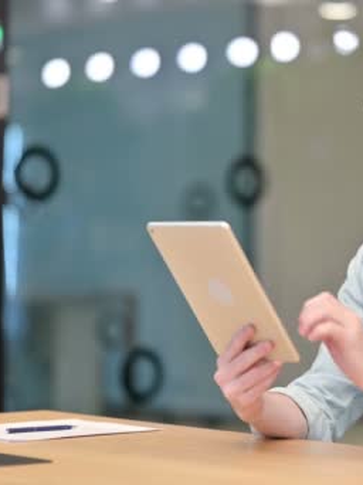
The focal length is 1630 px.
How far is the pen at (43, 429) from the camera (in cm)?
256.9
